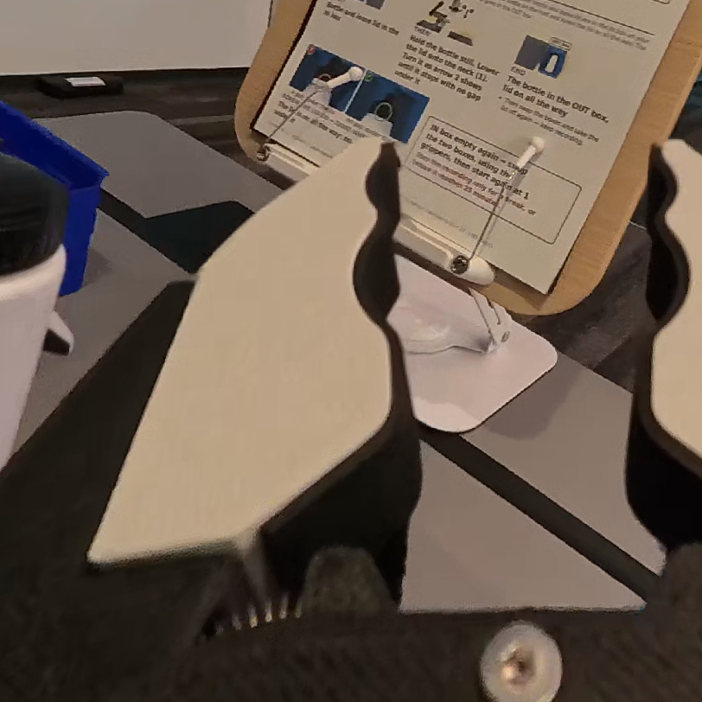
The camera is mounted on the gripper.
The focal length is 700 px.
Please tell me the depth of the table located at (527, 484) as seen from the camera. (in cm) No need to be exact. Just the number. 49
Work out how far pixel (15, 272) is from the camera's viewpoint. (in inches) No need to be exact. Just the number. 10
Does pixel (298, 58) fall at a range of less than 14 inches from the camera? No
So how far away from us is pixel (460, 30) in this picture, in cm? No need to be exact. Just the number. 44
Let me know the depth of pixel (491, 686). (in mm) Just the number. 57
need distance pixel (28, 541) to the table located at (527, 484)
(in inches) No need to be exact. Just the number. 17
